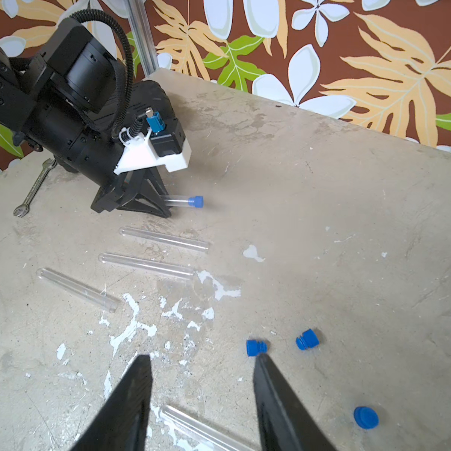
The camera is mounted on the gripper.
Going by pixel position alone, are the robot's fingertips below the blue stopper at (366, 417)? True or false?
false
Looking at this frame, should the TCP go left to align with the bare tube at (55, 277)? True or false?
true
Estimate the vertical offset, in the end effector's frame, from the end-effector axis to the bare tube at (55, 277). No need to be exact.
15 cm down
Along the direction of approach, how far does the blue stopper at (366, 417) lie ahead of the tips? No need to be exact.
7 cm
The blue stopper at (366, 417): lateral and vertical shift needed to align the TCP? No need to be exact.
15 cm to the right, 16 cm down
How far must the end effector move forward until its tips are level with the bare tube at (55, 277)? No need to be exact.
24 cm
